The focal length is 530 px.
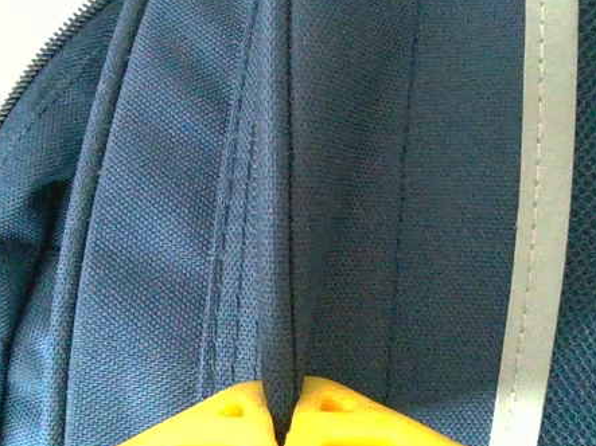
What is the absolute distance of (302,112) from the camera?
9.2 cm

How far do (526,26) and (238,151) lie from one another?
0.064 m

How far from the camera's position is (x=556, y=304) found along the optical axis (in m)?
0.107

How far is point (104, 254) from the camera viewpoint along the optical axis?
106 mm

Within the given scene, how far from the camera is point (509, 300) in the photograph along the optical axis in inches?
4.21

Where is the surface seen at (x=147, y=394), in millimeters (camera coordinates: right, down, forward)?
(-30, 34, 105)

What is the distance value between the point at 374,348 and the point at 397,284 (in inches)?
0.54

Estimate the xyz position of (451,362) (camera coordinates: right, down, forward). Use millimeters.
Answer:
(30, 28, 107)

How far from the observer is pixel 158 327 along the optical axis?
105 millimetres

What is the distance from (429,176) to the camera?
4.34 inches

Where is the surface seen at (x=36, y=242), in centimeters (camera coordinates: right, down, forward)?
(-6.2, 0.5, 12.1)

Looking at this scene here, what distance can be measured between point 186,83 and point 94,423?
7.3 centimetres

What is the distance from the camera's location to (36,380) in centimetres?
11.4

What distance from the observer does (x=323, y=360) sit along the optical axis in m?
0.103

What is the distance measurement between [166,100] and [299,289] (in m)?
0.051

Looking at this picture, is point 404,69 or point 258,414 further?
point 404,69

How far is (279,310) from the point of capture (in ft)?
0.274

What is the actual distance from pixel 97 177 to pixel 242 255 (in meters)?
0.037

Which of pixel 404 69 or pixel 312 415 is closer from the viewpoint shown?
pixel 312 415

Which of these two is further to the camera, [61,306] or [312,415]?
[61,306]

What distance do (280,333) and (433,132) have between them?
5.5cm
